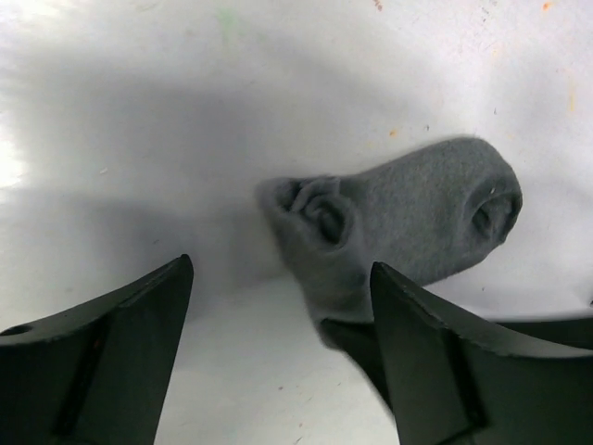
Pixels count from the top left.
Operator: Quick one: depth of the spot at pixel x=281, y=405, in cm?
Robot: 21.8
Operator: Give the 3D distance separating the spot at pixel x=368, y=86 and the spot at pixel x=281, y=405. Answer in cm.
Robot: 18.5
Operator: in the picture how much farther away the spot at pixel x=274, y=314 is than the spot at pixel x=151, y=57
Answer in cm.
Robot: 6.8
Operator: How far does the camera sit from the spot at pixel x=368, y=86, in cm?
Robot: 15.9
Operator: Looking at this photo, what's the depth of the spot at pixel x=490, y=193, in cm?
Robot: 21.5
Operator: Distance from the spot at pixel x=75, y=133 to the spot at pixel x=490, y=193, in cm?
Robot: 21.2
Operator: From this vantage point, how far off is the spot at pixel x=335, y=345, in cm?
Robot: 18.2
